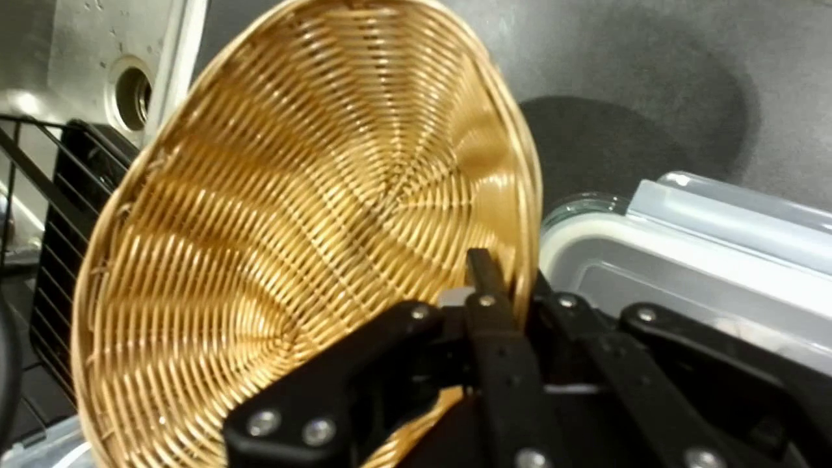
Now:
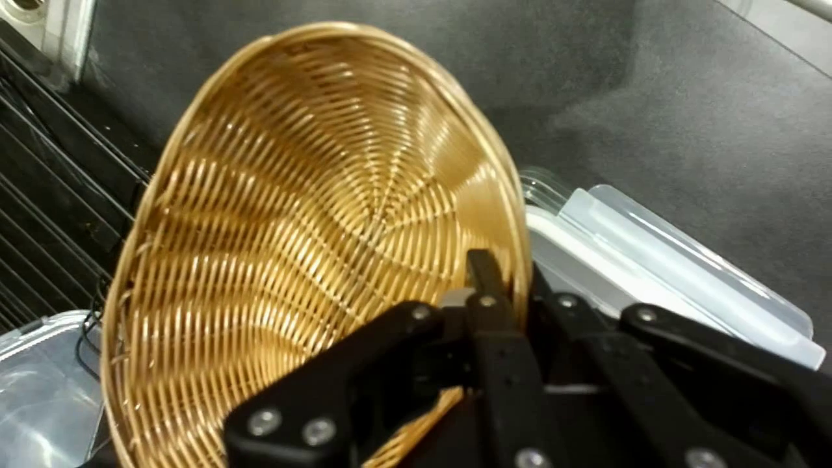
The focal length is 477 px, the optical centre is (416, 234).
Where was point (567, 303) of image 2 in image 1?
on the gripper
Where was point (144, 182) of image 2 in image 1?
hidden
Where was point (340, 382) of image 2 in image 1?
on the gripper
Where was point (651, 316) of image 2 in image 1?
on the gripper
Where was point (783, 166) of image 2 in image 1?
out of view
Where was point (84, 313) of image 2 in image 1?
hidden
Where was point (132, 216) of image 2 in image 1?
hidden
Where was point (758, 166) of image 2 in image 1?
out of view
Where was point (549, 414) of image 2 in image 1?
on the gripper
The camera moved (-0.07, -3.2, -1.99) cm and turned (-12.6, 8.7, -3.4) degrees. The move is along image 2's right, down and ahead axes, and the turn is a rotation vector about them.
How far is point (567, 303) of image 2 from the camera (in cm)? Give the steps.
In image 1: it moves with the camera, so can't triangulate
Estimated depth ≈ 12.8 cm
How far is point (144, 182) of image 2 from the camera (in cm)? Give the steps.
In image 1: hidden, so can't triangulate
Estimated depth ≈ 33.8 cm
